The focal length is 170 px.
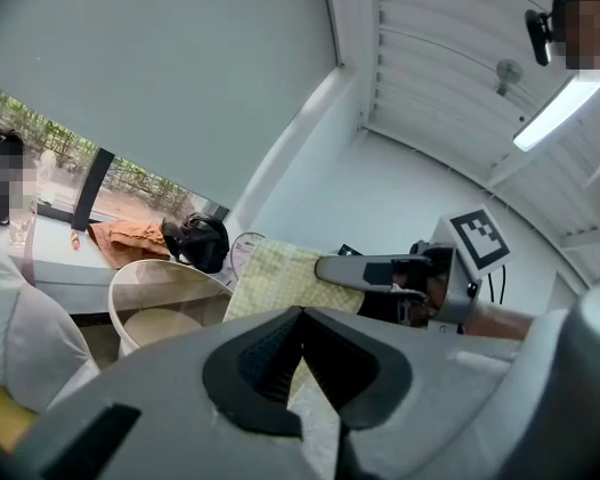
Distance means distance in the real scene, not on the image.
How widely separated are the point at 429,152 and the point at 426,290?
8.889 ft

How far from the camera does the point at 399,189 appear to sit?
2010 mm

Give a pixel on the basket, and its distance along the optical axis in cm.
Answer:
(165,269), 75.5 cm

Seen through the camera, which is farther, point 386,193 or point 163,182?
point 386,193

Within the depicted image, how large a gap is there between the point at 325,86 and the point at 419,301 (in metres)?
1.900

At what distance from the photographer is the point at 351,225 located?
210.7 centimetres

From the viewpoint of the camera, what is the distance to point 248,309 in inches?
7.28

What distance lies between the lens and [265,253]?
183 mm

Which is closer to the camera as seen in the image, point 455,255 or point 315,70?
point 455,255

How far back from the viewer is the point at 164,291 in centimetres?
82.2

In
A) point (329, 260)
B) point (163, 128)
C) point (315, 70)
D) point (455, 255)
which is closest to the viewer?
point (455, 255)

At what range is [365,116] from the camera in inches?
77.95

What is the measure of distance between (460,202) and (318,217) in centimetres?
198.3

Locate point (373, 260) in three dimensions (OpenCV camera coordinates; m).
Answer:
(0.067, 0.020, 0.152)

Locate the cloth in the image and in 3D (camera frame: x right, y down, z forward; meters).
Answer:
[280,278], at (-0.021, 0.042, 0.184)

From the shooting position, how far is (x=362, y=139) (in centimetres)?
218.7

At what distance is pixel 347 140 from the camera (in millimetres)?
2071

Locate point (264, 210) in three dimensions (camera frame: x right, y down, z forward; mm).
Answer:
(-277, -227, 1297)

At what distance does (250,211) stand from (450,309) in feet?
4.258
